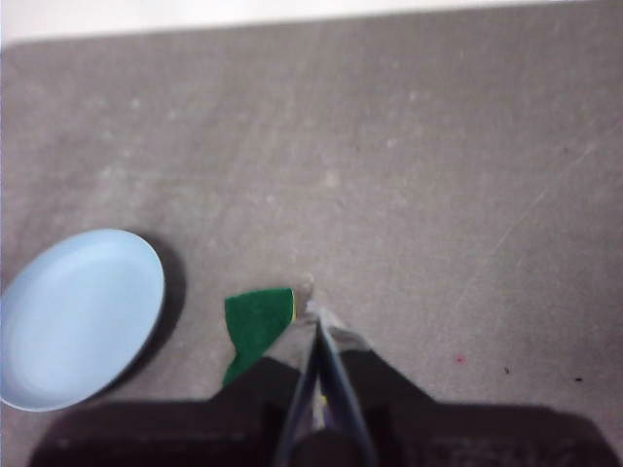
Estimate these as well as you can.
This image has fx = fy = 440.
- Tell me the distance from the camera to the sponge at (255, 326). Answer in cm.
- 39.3 cm.
- Need depth of the surface at (299, 85) from the camera. Answer in cm.
- 61.8 cm.
- which one closer to camera, the surface at (72, 167) or the surface at (286, 210)?
- The surface at (286, 210).
- Estimate depth: the surface at (26, 241). Answer in cm.
- 55.9 cm.
